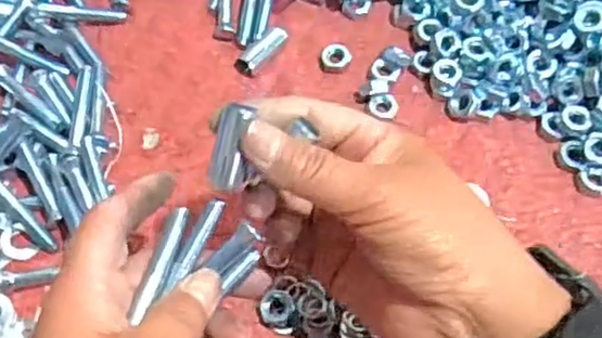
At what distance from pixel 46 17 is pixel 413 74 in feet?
0.725

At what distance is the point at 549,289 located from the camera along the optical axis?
10.58 inches

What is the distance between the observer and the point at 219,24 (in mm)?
434

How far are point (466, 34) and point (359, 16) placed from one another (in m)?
0.066

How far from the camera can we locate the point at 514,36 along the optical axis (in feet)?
1.401

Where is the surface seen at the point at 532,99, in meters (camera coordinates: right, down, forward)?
(0.126, -0.038, 0.416)

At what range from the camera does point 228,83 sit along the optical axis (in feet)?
1.377

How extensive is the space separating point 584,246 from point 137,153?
0.788 feet

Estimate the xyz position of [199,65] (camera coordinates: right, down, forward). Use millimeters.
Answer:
(-62, -62, 425)

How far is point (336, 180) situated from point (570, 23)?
21.6 cm

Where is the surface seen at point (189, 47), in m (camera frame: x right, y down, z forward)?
(-0.069, -0.074, 0.430)

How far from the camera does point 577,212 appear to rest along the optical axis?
396 millimetres

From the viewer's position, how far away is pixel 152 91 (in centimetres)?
41.4

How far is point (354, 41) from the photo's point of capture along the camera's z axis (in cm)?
44.2

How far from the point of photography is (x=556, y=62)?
16.55 inches

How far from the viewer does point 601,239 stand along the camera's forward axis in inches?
15.28
